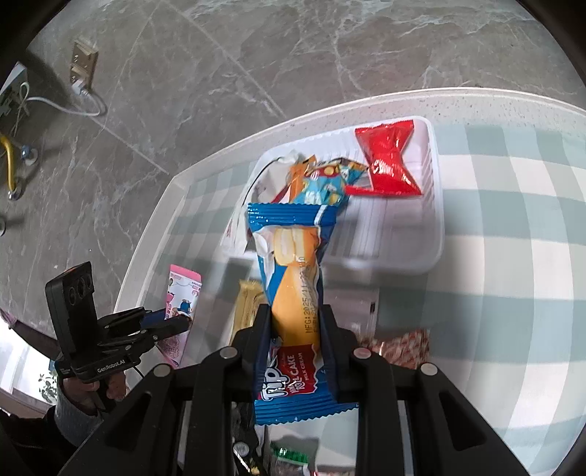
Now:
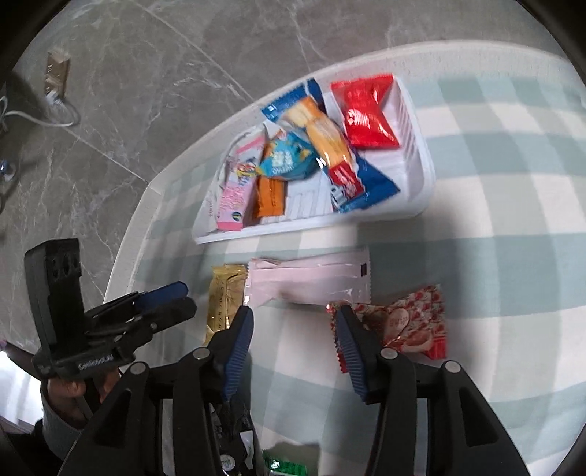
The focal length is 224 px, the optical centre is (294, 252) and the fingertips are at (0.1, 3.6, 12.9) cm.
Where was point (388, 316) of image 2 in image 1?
[386, 349]
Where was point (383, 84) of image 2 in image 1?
[404, 130]
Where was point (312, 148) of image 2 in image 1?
[340, 193]
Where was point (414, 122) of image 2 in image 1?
[436, 172]
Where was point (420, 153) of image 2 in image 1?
[435, 209]
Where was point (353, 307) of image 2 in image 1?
[360, 338]
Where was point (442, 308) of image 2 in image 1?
[428, 348]
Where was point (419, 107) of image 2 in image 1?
[443, 154]
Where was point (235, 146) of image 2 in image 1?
[266, 170]
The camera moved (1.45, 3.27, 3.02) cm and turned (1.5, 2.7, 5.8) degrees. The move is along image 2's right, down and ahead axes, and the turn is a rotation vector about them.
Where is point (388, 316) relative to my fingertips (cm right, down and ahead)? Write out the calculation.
In image 1: (386, 349)
Lens distortion: too large to triangulate
Depth by eye ~ 11.6 cm
Right of the camera ~ 5.4 cm
Down from the camera ~ 3.6 cm
From the fingertips = (right, down, depth) - fingertips = (5.4, 3.6, 11.6) - (0.1, 3.6, 12.9) = (5.3, 0.0, -1.3) cm
Would the fingertips close on that exact spot? no
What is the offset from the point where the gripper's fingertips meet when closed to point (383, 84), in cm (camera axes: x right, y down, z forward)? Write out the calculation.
In image 1: (404, 130)
Lens distortion: too large to triangulate
Depth by eye ~ 17.5 cm
Right of the camera ~ 9.5 cm
Down from the camera ~ -18.0 cm
From the fingertips = (right, down, depth) - fingertips = (9.5, -18.0, 17.5) - (0.1, 3.6, 12.9) = (9.4, -21.6, 4.6) cm
Would the fingertips close on that exact spot? no
